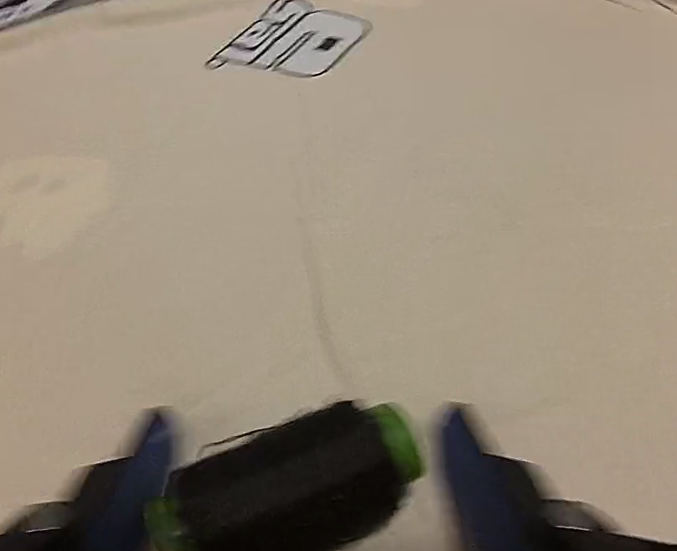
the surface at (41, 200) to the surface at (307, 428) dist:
136 millimetres
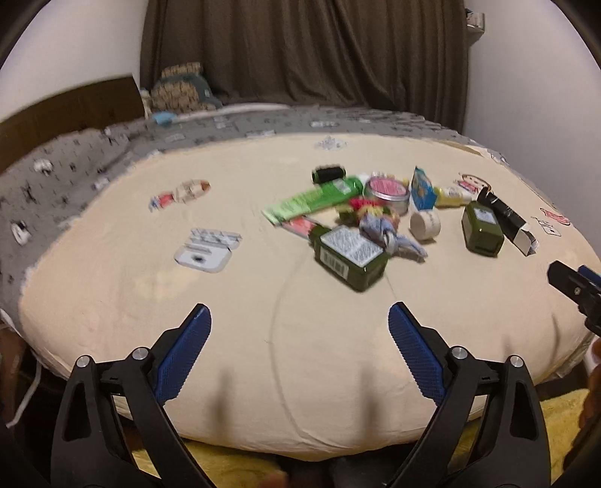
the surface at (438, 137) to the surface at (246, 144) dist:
635 millimetres
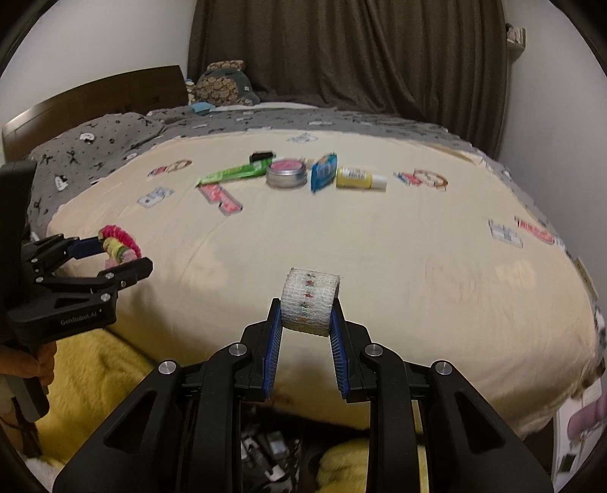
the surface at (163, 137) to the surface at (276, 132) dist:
605 millimetres
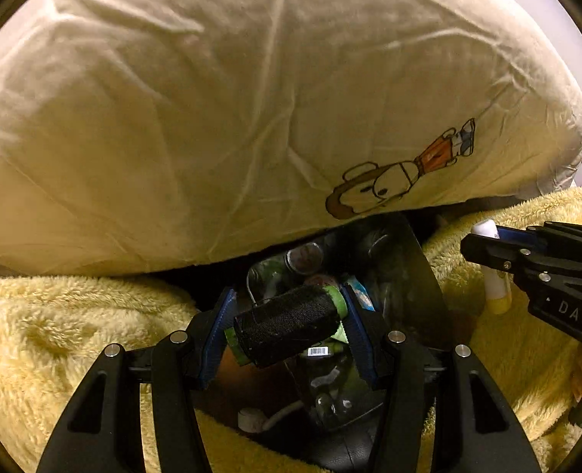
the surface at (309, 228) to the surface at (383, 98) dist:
129 millimetres
